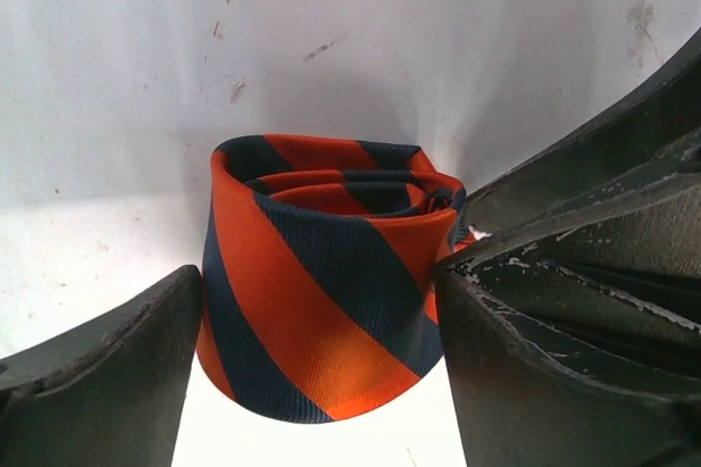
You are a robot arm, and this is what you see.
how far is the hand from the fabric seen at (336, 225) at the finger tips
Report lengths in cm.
3.5cm
